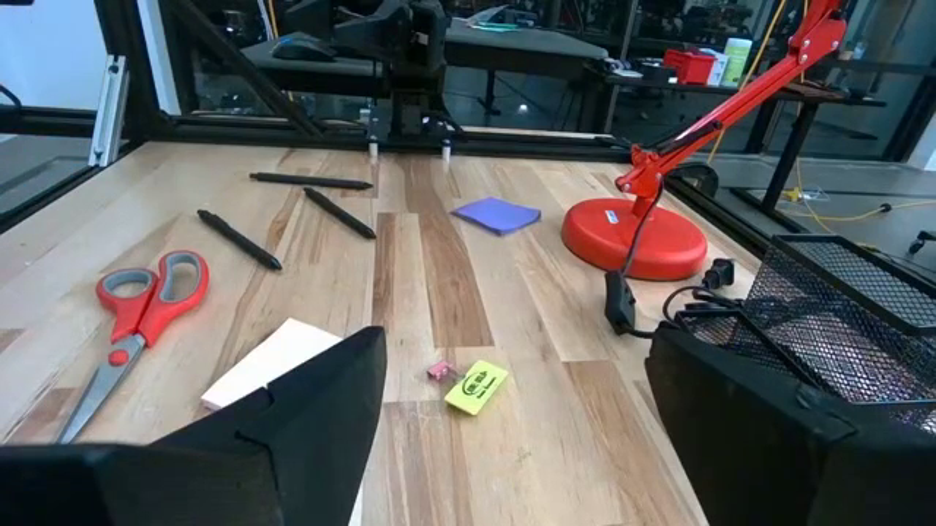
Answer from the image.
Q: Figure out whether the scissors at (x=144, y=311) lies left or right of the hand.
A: Hmm, left.
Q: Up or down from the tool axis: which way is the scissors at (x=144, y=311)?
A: The gripper should go down.
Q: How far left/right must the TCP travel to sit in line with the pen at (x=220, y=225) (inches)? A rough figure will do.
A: Probably 10 inches left.
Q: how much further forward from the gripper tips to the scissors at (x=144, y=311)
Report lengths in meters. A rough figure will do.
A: That'd be 0.19 meters.
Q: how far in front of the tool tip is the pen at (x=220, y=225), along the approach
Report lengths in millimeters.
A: 335 millimeters from the fingertips.
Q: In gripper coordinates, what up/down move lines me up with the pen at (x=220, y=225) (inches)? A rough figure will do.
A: You'd move 3 inches down.
